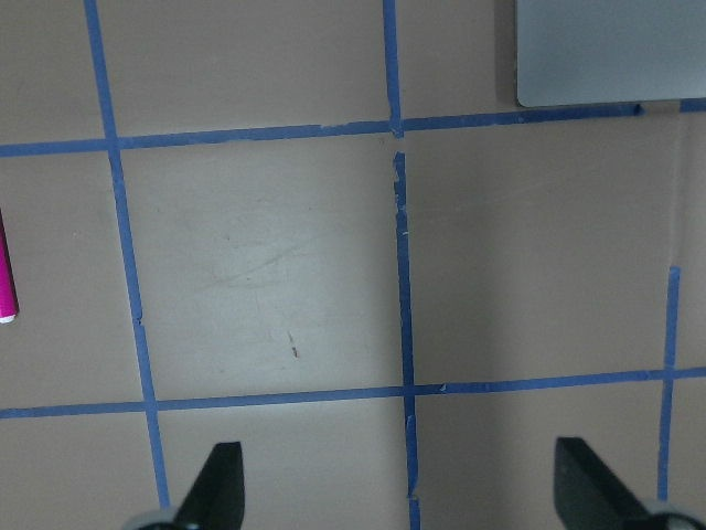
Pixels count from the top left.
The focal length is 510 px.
1. What's the depth to pixel (391, 300)?
46.2 cm.
2. Find the depth of pixel (88, 50).
41.7 cm.
3. The pen — depth? It may not be in the frame, in which case answer "missing".
44.8 cm.
